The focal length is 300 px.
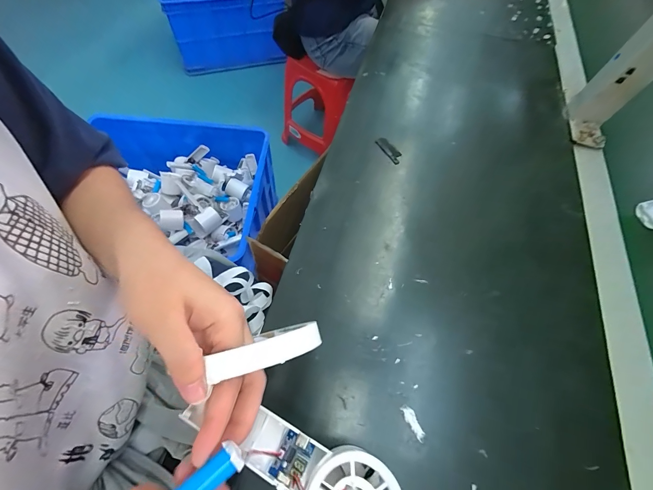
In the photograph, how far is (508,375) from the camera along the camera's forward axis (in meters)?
0.257

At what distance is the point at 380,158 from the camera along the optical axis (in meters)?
0.373

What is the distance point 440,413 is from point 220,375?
0.592 feet

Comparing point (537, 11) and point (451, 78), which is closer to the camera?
point (451, 78)

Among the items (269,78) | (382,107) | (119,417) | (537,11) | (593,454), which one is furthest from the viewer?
(269,78)

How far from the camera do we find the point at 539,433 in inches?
9.26

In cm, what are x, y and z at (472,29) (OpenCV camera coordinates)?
(25.1, -37.0, 51.2)

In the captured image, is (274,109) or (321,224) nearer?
(321,224)

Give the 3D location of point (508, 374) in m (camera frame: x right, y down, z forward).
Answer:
(0.158, 0.112, 0.258)

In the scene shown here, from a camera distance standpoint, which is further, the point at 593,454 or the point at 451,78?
the point at 451,78

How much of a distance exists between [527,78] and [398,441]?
53.2cm

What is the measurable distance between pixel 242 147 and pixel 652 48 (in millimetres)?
981

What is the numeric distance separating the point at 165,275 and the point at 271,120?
192.6 cm

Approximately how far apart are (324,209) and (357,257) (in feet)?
0.229

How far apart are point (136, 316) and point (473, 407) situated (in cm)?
25.9

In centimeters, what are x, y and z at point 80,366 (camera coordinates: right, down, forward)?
(-18.7, 9.2, 22.6)

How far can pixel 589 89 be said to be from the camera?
392 mm

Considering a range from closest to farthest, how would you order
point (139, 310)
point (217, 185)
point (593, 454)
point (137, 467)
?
1. point (139, 310)
2. point (593, 454)
3. point (137, 467)
4. point (217, 185)

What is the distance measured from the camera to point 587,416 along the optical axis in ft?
0.784

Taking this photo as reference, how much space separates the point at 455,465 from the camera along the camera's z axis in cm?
22.5

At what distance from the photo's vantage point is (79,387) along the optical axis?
0.231m

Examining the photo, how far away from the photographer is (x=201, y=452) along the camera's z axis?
0.539ft

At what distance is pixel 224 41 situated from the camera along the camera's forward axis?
65.22 inches
